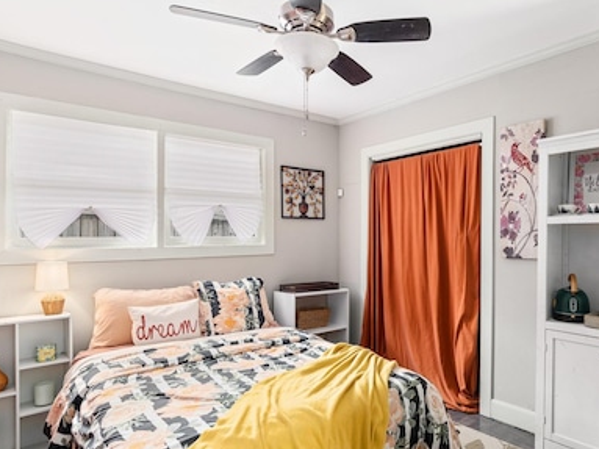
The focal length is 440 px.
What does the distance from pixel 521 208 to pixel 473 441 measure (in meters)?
1.63

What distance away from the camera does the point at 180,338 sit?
3.28 meters

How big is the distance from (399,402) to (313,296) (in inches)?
90.6

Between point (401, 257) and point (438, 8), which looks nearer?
point (438, 8)

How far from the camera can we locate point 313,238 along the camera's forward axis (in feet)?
15.0

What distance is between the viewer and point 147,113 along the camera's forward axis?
3.78m

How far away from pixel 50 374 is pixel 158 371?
1018 mm

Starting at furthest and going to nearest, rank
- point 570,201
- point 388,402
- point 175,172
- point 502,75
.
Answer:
point 175,172, point 502,75, point 570,201, point 388,402

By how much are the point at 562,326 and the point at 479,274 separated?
3.19ft

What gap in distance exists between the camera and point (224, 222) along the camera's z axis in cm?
413

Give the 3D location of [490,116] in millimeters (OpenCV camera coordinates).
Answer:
(1454, -820, 3164)

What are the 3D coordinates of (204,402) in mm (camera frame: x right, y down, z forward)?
(-440, 860, 2208)

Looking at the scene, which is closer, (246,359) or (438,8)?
(438,8)

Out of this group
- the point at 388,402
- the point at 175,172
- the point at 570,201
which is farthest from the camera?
the point at 175,172

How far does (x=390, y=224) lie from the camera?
4.13 m

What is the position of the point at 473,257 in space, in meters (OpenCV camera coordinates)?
(1.40, 0.26, 3.34)

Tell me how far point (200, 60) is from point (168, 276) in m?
1.70

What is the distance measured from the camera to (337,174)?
4751 millimetres

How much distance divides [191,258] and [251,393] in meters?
1.90

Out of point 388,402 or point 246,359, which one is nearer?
point 388,402

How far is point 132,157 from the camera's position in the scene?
3.70 metres

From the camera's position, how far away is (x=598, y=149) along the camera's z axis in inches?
98.0

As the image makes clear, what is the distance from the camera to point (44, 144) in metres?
3.40
